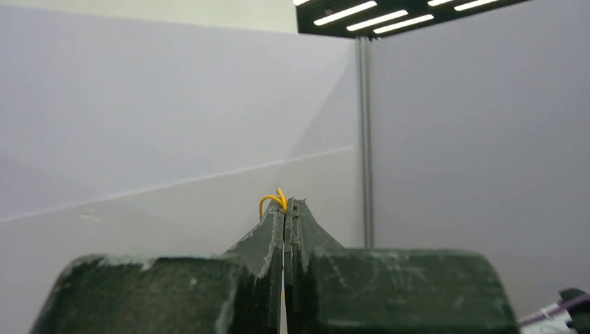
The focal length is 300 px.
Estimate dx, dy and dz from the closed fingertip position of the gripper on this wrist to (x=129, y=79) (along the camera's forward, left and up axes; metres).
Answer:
(0.442, 0.325, 0.192)

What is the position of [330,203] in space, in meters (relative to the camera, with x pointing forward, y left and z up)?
(1.005, -0.119, -0.120)

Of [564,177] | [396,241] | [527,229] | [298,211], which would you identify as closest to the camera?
[298,211]

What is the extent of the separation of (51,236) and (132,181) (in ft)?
0.543

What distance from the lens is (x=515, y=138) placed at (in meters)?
0.734

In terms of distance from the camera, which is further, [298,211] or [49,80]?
[49,80]

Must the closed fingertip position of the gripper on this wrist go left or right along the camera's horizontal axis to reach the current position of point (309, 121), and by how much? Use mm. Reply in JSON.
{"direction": "right", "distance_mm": 48}

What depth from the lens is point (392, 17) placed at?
4037 millimetres

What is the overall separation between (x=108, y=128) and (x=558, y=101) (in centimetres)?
95.0

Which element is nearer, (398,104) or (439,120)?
(439,120)

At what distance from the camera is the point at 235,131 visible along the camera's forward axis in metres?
0.753

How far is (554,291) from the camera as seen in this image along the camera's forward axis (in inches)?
29.19

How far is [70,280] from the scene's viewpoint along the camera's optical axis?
3.2cm

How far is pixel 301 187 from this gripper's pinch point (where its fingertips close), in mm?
768

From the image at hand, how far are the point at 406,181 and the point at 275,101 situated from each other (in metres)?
0.507

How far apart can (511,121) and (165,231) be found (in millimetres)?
864

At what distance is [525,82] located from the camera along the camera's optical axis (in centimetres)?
69.4

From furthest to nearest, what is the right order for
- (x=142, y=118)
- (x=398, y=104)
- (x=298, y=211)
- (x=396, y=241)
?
(x=396, y=241) > (x=398, y=104) > (x=142, y=118) > (x=298, y=211)

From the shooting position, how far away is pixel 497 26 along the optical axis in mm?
710

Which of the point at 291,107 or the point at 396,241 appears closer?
the point at 291,107

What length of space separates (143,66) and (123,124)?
0.406 ft

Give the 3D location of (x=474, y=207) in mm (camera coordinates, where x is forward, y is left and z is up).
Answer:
(843, -508, -112)

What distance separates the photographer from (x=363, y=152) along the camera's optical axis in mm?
1067

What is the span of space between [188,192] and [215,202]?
0.244ft

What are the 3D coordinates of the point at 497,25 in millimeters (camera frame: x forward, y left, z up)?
(710, -482, 339)

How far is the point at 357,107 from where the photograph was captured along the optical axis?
1027 mm

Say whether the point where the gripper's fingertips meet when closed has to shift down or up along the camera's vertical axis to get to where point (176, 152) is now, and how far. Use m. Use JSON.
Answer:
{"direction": "up", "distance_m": 0.053}
